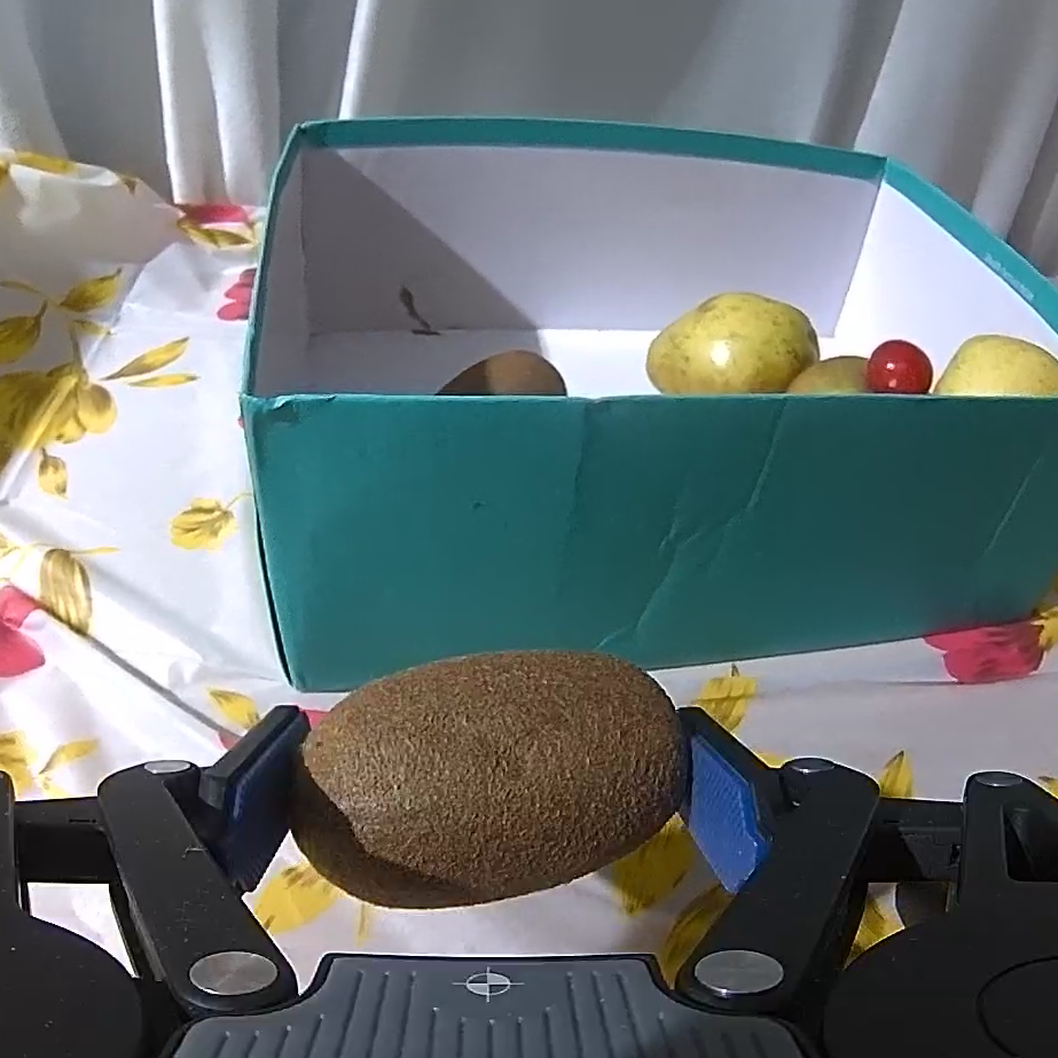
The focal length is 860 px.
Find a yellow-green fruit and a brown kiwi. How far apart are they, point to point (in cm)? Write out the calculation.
Yellow-green fruit: at (741, 342), depth ≈ 32.4 cm
Brown kiwi: at (472, 776), depth ≈ 11.6 cm
Difference across the image ≈ 14.7 cm
Depth difference = 32.4 − 11.6 = 20.8 cm
Distance = √(difference across the image² + depth difference²) = √(14.7² + 20.8²) = 25.5 cm
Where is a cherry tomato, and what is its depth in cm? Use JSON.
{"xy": [899, 368], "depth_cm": 28.1}
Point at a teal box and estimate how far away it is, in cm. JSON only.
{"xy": [619, 518], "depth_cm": 21.5}
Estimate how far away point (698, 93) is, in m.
0.48
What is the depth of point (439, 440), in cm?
19.2
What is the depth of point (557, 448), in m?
0.20
